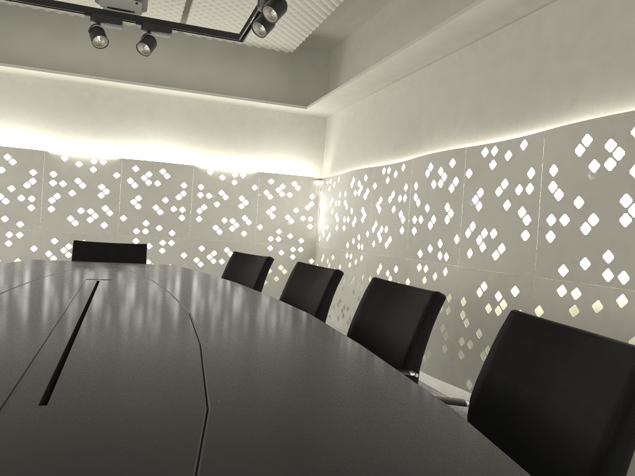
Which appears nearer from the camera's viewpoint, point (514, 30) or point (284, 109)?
point (514, 30)

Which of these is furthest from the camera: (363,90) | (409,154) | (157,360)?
(363,90)

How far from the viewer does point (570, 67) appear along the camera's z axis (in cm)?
241

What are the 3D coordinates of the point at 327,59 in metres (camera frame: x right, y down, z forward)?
(0.09, -1.75, 5.38)

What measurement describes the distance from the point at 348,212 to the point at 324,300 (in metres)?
2.49

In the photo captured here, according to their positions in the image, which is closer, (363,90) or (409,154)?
(409,154)

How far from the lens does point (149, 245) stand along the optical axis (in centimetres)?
489

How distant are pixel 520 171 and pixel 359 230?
186cm

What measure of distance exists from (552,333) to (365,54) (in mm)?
3908

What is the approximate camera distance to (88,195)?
4.58 meters

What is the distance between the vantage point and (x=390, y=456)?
1.98ft

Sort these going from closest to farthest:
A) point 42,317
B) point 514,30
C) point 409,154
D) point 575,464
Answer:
1. point 575,464
2. point 42,317
3. point 514,30
4. point 409,154

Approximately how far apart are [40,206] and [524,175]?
12.3ft

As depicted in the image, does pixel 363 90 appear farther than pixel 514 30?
Yes

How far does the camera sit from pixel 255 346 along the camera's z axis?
1121 mm

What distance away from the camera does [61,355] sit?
3.13 feet

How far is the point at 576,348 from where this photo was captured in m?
0.98

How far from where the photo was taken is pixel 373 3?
4.21 metres

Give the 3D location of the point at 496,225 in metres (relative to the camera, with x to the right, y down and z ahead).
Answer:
(0.88, -0.06, 2.71)

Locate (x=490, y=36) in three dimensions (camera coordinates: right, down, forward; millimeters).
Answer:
(935, -1086, 2967)

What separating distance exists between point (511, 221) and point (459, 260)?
461mm

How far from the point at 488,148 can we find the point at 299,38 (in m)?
2.36

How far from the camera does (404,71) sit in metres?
3.74
